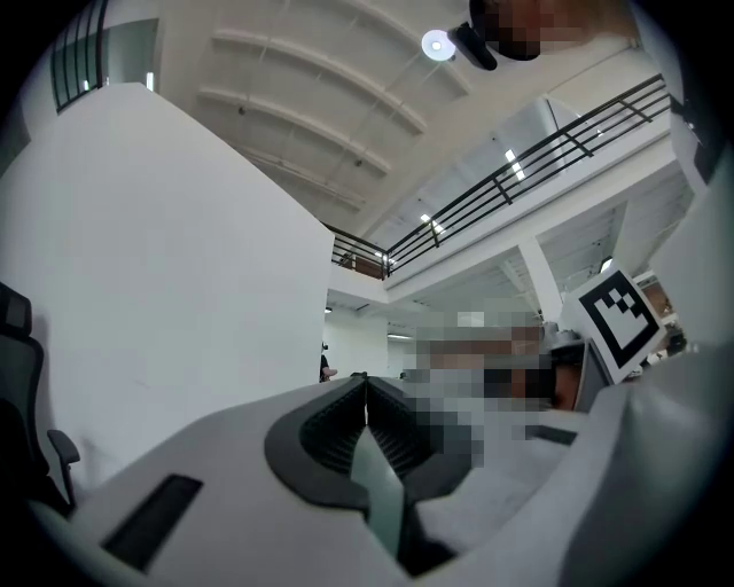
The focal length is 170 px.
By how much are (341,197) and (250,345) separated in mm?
5265

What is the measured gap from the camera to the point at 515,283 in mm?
2460

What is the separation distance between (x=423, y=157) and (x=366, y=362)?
17.011 ft

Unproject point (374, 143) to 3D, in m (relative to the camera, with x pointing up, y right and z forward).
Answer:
(3.854, 0.202, 3.608)

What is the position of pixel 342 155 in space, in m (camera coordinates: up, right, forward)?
(3.622, -0.629, 3.777)

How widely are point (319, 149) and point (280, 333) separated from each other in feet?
16.109

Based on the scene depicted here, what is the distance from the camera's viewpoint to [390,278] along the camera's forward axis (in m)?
3.224

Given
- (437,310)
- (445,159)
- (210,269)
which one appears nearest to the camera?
(210,269)

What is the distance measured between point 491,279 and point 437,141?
10.834 ft

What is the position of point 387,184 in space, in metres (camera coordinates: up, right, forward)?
(3.071, 0.571, 4.326)

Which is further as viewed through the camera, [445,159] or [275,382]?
[445,159]

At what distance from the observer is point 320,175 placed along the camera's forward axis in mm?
4303

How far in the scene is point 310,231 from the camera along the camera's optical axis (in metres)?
0.989

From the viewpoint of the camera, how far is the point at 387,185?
14.178 feet

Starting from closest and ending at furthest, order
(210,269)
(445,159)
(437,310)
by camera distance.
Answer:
(210,269)
(445,159)
(437,310)

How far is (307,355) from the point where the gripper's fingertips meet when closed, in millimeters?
745

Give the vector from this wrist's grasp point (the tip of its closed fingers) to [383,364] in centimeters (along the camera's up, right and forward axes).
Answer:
(-183.3, 45.1, 434.4)

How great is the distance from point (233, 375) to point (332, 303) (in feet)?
11.526

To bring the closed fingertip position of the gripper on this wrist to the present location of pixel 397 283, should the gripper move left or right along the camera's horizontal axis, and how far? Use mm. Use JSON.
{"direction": "right", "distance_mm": 545}

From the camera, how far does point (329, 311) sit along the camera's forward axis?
331.0 centimetres

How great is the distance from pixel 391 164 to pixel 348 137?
54.64 inches

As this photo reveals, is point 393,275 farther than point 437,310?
No

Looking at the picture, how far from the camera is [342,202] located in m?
5.139

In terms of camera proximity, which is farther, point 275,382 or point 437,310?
point 437,310

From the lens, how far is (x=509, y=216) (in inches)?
63.68

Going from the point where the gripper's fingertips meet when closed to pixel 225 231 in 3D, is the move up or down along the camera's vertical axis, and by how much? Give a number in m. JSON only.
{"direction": "up", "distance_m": 0.366}

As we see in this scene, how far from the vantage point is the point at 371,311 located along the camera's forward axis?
157.29 inches
